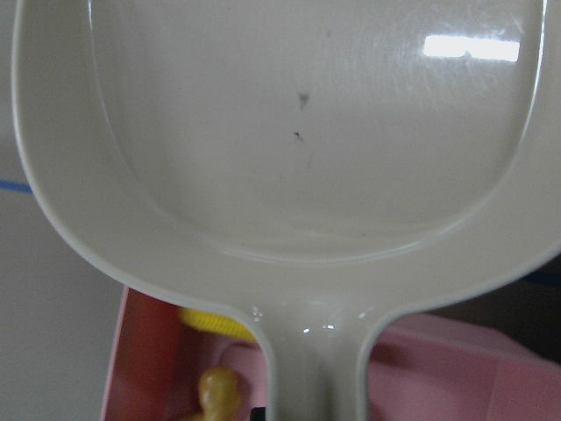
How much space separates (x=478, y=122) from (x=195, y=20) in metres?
0.135

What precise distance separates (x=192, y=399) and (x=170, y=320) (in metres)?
0.087

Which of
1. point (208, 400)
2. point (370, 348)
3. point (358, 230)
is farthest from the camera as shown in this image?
point (208, 400)

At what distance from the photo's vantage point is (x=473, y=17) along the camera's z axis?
0.172 meters

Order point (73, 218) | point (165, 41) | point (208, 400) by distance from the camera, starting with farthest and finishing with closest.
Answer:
point (208, 400) → point (165, 41) → point (73, 218)

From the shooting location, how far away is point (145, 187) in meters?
0.190

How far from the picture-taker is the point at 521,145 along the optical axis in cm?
16.5

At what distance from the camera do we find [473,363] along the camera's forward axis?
1.168ft

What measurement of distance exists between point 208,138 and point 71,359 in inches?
14.81

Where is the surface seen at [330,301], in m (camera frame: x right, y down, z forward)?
(0.016, 0.030, 0.137)

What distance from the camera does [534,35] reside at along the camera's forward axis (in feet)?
0.546

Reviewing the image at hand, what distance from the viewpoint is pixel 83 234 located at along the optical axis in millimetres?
148

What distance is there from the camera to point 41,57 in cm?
17.7

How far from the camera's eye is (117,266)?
140 mm

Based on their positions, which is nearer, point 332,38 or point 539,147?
point 539,147

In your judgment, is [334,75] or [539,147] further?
[334,75]

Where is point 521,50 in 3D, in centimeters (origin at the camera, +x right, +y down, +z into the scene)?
(10.0, -6.7, 16.8)

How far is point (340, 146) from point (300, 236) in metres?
0.043

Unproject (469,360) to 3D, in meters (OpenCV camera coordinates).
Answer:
(0.165, 0.129, 0.357)

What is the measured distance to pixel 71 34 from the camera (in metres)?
0.187

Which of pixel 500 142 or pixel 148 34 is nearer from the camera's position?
pixel 500 142

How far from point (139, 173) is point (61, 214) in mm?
48

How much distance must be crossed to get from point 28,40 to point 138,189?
0.076m
